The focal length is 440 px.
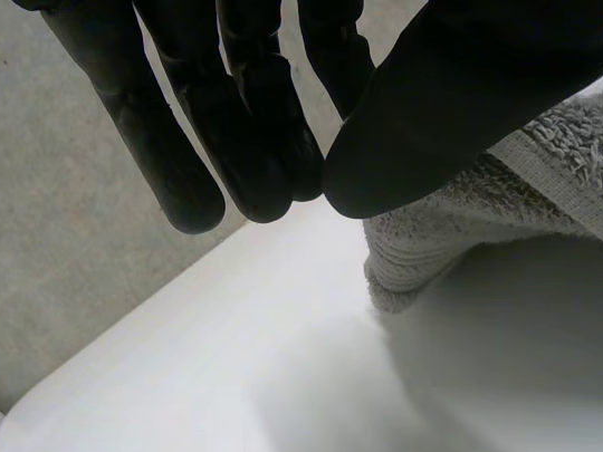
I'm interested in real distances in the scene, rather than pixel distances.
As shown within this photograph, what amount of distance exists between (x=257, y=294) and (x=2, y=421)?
0.45m

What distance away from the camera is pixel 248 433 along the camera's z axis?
29.6 cm

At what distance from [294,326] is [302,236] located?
0.581ft

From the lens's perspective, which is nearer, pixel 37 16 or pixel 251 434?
pixel 251 434

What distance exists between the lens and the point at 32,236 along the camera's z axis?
63.1cm

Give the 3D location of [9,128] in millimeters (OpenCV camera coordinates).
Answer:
(-396, -132, 599)

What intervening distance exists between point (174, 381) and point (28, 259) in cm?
35.8

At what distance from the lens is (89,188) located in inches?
25.44

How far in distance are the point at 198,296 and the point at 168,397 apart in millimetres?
189

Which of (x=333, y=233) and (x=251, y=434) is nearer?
(x=251, y=434)

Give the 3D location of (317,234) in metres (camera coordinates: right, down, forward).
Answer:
(0.019, 0.010, 0.512)

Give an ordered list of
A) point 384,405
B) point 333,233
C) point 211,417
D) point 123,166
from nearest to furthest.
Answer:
point 384,405
point 211,417
point 333,233
point 123,166

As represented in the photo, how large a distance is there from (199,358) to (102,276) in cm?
32.0

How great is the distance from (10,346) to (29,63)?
403 millimetres

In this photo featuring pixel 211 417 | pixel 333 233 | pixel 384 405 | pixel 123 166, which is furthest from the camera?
pixel 123 166

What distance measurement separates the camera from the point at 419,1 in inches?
30.91

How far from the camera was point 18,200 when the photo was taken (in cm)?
61.7

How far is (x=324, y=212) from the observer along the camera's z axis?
0.56 metres

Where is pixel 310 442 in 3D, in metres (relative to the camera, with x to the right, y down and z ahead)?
(0.006, 0.129, 0.258)

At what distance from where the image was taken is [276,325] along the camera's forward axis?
0.40 m

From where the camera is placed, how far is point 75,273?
2.158 ft

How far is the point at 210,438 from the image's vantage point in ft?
1.04

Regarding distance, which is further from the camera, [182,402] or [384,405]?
[182,402]
